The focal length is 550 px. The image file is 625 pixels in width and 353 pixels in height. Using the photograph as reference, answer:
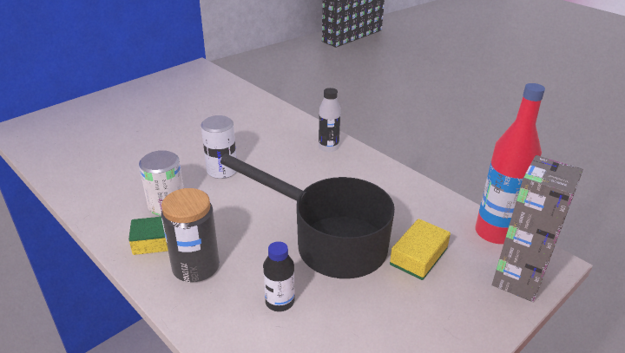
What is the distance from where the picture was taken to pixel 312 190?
1.003 m

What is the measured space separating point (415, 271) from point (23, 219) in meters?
1.126

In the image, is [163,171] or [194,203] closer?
[194,203]

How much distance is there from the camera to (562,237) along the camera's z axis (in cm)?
238.9

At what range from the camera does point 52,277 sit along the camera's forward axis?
1.651 m

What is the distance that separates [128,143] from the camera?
128.0 centimetres

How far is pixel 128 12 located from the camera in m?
1.458

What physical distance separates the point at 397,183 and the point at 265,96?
49.7 cm

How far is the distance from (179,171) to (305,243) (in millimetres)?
290

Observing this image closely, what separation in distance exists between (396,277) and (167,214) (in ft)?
1.304

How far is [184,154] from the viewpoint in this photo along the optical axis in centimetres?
124.4

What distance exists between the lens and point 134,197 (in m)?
1.114

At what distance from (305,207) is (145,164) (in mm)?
307

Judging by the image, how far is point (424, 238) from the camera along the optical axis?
0.963 metres

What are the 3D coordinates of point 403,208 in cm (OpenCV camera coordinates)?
(18.1, 6.4, 109.5)

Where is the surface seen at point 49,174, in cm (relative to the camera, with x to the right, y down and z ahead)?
(-56.4, -0.4, 117.5)

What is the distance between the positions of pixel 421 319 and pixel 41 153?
913 millimetres

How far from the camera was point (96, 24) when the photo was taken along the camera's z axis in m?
1.412

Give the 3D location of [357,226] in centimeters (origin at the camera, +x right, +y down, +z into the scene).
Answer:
(8.5, 9.6, 104.2)
